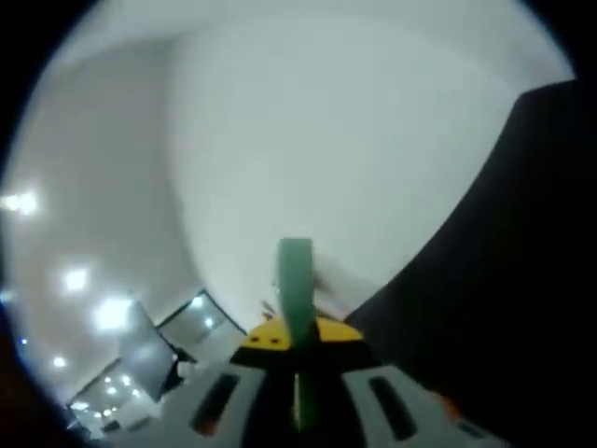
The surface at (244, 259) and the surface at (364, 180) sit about 879 millimeters from each other.
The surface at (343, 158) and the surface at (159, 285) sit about 2515 millimeters from each other.
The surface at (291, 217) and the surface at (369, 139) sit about 393 millimeters from each other.
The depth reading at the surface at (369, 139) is 411 millimeters.
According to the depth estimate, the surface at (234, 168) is 758 millimeters from the camera.
